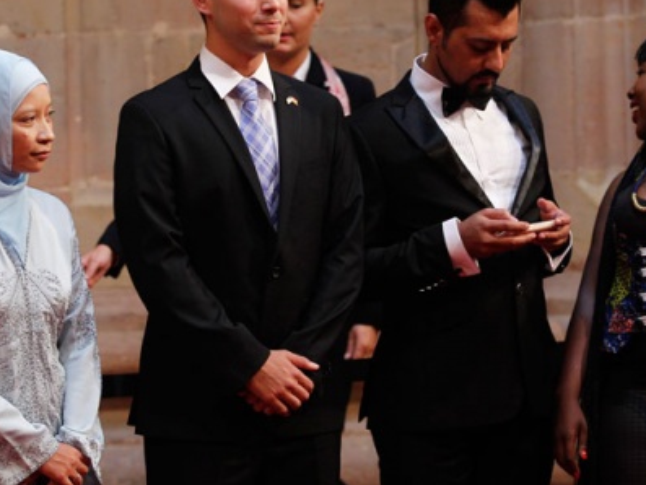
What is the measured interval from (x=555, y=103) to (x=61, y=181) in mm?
1791

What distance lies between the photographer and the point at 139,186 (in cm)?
764

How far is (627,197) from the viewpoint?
8.02m

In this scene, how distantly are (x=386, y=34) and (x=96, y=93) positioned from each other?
3.46ft

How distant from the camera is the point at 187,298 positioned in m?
7.51

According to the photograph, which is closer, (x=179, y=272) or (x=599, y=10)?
(x=179, y=272)

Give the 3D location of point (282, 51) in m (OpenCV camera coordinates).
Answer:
(-0.12, -0.59, 10.06)

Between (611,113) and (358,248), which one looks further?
(611,113)

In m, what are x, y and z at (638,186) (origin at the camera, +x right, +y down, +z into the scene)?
(0.77, -0.14, 8.03)

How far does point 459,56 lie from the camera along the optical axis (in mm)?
8087

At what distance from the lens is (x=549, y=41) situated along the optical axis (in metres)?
11.8

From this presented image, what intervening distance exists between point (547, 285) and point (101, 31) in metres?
1.83

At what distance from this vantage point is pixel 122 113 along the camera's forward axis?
7.91 meters

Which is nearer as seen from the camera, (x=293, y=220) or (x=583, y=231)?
(x=293, y=220)

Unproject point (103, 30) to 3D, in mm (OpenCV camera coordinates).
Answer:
(-783, -757, 11721)

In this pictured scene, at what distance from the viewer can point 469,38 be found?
8056 millimetres

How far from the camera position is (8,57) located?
7.55 meters

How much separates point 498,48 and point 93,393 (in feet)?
4.42

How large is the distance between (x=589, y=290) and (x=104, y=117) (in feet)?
12.8

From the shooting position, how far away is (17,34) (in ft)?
38.1

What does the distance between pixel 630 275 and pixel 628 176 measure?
34cm
